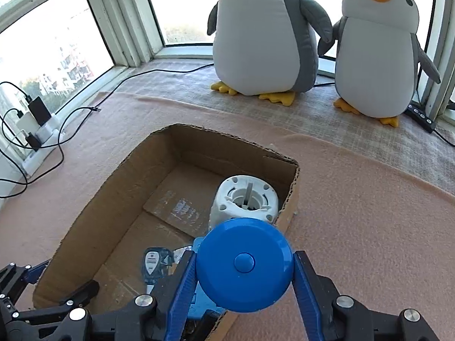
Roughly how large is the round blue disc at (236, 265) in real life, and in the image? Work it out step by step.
True size ≈ 4.8 cm
Edge pixels: (196, 265), (293, 265)
Apparent size = 293 − 196 = 97 px
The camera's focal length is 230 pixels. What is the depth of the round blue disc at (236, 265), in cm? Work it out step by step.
Distance = focal length × true size ÷ apparent size = 230 × 4.8 ÷ 97 = 11.4 cm
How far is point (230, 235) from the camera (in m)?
0.115
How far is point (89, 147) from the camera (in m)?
0.361
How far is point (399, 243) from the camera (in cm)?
19.5
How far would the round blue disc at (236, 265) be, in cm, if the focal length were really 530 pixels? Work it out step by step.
Distance = focal length × true size ÷ apparent size = 530 × 4.8 ÷ 97 = 26.2 cm
